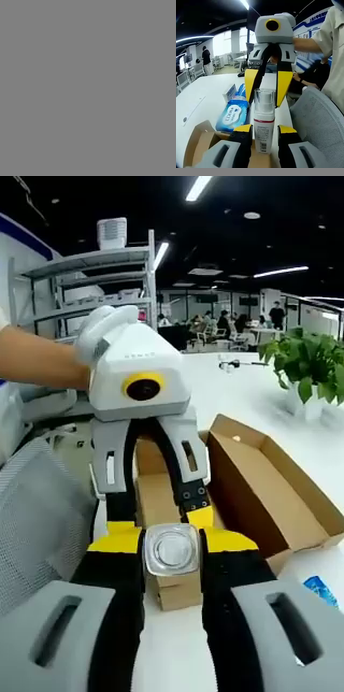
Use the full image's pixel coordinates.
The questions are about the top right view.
Input: From the camera's point of view, how much farther is the point at (209, 110) than the spray bottle at (264, 122)?
Output: About 0.239 m.
Input: Depth of the point at (223, 37) from the viewer?
Output: About 3.683 m.
Input: Distance of the point at (278, 87) from the lens?
Output: About 0.086 m.
Input: What's the camera depth reading for the point at (239, 91)?
Output: About 0.386 m.
Input: distance camera the point at (264, 106)
Output: About 0.086 m.
